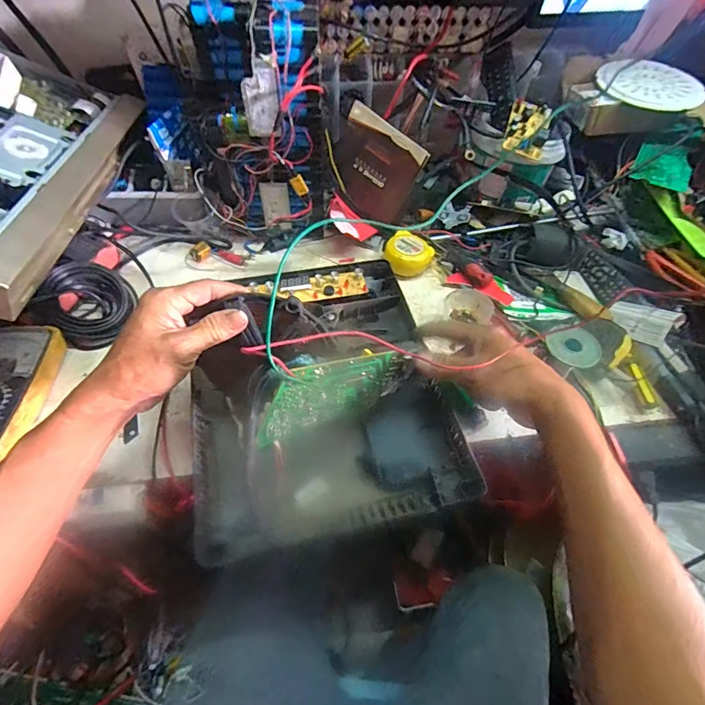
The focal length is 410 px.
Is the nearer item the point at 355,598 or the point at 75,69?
the point at 75,69

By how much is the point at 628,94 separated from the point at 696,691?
2.281 ft

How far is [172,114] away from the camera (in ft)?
1.841

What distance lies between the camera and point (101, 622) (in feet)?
2.283

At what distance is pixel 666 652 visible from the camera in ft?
0.821

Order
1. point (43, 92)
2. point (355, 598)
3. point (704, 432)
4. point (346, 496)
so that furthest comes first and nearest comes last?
point (355, 598) > point (43, 92) > point (704, 432) > point (346, 496)

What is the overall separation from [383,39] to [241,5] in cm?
23.8

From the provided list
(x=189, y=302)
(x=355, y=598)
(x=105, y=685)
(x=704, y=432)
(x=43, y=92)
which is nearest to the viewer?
(x=189, y=302)

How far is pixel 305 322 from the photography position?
1.229 feet

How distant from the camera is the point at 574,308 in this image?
1.883ft

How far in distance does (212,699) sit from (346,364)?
40.3 cm

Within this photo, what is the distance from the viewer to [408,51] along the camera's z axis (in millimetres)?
619

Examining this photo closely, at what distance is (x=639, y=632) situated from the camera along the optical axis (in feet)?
0.861

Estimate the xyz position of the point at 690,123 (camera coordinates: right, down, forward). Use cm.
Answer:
(46.2, -31.3, 56.4)

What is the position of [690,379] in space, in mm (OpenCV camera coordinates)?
(418, 33, 511)

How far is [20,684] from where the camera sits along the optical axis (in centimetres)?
62.7

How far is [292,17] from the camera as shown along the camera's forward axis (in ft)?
1.446

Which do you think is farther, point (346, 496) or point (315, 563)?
point (315, 563)

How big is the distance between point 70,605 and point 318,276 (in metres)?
0.661

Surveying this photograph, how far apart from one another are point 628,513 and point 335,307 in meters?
0.372

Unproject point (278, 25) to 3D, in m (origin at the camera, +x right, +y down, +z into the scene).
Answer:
(-0.079, -0.347, 0.440)

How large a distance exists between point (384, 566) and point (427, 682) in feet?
1.113

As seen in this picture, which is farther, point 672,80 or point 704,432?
point 672,80
